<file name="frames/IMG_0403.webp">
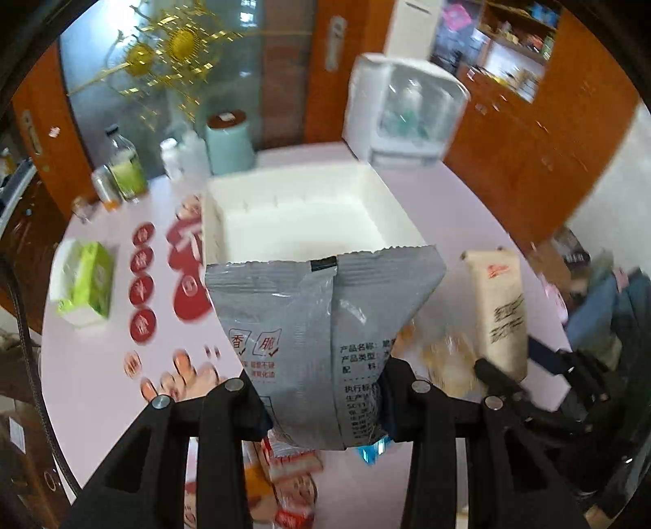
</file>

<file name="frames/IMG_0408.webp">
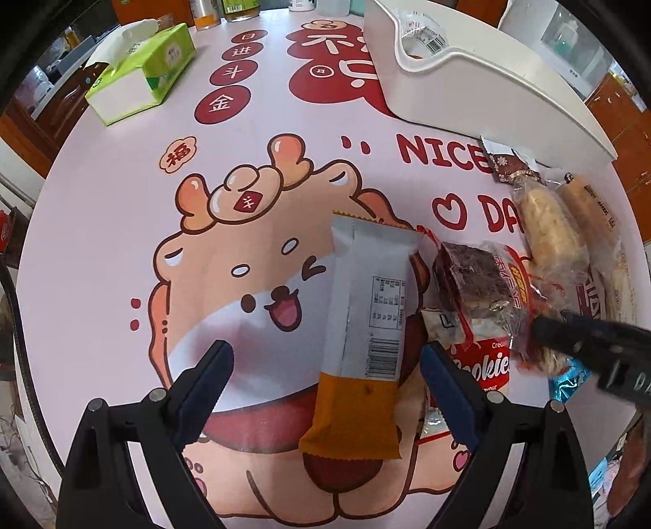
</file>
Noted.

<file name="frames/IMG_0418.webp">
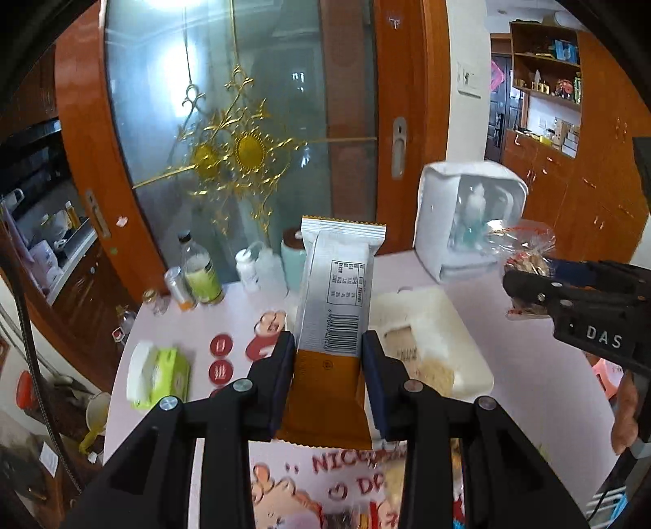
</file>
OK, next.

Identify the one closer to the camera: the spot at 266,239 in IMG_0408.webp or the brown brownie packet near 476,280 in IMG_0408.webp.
the brown brownie packet near 476,280 in IMG_0408.webp
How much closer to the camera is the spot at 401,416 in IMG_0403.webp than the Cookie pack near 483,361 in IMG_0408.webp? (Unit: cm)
4.8 centimeters
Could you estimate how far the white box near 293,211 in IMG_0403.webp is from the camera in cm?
roughly 47.6 centimeters
